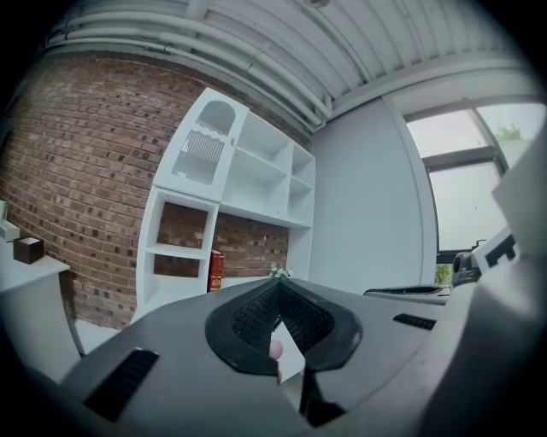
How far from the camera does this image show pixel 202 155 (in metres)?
0.51

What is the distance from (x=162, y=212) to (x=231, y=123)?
2.113ft

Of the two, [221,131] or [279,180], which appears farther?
[279,180]

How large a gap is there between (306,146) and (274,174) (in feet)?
3.26

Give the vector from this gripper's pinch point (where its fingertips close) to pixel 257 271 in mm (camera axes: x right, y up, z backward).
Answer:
(-149, -382, -862)

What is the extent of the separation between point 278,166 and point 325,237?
791 millimetres

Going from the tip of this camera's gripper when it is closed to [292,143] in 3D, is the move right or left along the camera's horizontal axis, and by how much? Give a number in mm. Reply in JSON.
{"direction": "right", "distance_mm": 125}

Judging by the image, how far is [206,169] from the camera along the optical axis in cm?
51.5

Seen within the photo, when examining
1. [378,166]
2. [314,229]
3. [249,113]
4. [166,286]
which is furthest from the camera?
[314,229]

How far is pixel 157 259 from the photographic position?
0.57 meters

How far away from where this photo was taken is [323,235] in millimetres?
1213

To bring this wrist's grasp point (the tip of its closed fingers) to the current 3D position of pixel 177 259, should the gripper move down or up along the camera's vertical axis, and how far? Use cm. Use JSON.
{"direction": "down", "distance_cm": 20.4}

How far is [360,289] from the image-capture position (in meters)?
0.83

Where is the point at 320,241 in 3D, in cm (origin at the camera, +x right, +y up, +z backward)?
(44.8, -24.5, -122.0)

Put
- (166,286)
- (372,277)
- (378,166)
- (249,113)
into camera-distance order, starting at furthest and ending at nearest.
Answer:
(378,166)
(372,277)
(249,113)
(166,286)

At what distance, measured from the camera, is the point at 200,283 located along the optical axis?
1.820 feet

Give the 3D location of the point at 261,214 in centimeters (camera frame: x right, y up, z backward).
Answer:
(-7.9, 1.4, -70.6)

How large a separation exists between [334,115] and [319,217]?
128.0 cm

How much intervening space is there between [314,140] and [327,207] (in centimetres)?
100.4

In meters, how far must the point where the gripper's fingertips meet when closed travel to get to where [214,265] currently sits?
0.52

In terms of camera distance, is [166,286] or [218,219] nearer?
[166,286]

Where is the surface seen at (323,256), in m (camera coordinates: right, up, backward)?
(0.459, -0.377, -1.163)

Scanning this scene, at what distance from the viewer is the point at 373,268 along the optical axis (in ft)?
2.61

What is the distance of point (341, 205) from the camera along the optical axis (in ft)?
3.70

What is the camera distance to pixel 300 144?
4.749 ft

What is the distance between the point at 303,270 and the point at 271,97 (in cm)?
164.1

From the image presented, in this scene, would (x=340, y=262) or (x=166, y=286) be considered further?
(x=340, y=262)
